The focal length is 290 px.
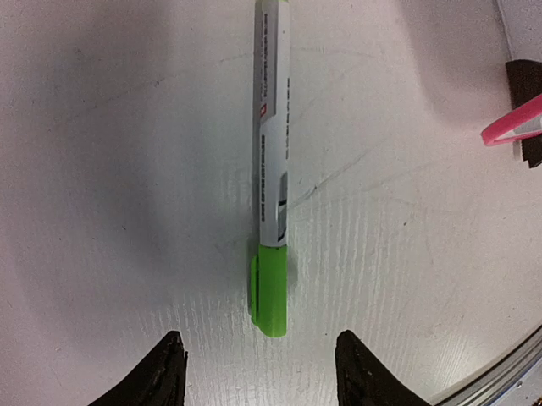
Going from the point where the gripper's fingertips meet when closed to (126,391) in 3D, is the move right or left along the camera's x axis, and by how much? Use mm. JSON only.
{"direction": "left", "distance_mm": 34}

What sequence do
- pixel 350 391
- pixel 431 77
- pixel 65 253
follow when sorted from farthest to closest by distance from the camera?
1. pixel 431 77
2. pixel 65 253
3. pixel 350 391

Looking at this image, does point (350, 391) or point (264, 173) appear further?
point (264, 173)

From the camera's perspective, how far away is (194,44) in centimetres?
9.7

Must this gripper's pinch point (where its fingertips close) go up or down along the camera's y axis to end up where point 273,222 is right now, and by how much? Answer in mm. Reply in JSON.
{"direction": "up", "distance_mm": 43}

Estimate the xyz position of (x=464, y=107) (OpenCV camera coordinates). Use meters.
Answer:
(0.115, -0.052, 0.132)

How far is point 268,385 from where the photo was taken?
0.13m

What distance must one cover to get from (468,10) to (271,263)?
192mm

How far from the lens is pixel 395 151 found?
125 mm

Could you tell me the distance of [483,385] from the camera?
0.650ft

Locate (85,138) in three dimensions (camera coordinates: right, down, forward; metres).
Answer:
(-0.067, -0.023, 0.093)

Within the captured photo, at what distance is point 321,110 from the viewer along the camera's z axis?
0.370 feet

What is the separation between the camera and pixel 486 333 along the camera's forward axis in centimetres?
18.4

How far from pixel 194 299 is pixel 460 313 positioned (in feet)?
0.60

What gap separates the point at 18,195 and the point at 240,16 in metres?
0.12

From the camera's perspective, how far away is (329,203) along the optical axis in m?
0.12

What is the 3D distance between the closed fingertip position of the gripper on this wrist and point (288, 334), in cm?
3.9

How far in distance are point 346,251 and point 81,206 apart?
0.378 ft

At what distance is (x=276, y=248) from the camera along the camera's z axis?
0.11 meters

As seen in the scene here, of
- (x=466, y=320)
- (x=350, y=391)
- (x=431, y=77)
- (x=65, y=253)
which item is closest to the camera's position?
(x=350, y=391)

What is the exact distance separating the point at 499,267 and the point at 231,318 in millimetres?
203

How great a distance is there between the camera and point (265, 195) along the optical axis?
0.10 meters

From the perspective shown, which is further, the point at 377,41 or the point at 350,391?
the point at 377,41

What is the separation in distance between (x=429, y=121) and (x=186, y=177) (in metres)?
0.12

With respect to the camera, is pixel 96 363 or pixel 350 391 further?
pixel 96 363

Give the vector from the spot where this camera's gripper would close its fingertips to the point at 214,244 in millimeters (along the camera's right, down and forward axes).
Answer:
(-20, -34, 19)

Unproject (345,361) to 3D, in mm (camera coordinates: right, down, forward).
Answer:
(27, 53, 81)
